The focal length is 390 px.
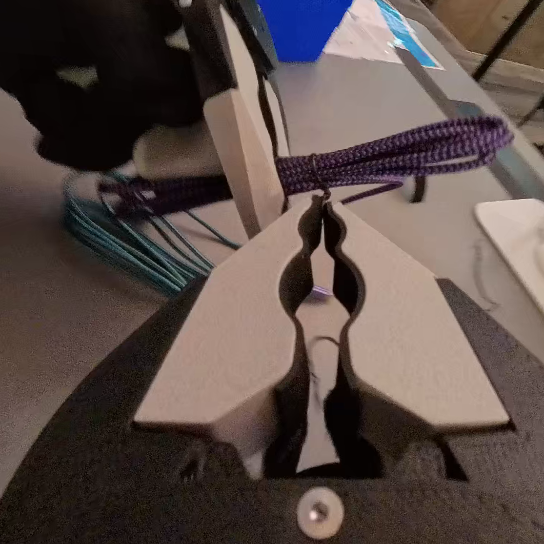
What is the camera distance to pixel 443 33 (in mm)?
2910

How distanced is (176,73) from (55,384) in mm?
164

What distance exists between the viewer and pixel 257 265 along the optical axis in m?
0.10

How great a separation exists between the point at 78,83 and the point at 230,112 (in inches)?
3.53

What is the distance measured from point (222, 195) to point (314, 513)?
0.429 feet

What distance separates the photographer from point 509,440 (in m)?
0.06

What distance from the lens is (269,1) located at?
375 millimetres

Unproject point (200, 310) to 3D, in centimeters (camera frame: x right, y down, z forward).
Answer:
(-1.5, 0.8, 8.9)

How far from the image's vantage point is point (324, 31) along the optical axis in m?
0.45

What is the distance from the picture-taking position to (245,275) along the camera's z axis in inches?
3.84

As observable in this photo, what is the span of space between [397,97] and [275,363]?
1.817 feet

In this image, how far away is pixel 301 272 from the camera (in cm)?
10.3

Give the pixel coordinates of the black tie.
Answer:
(325, 193)

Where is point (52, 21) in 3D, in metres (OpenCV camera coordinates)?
(-0.089, -0.105, 0.170)

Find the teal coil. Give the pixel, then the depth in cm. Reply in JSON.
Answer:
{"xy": [140, 249], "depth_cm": 27.1}

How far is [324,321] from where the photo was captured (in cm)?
28.9
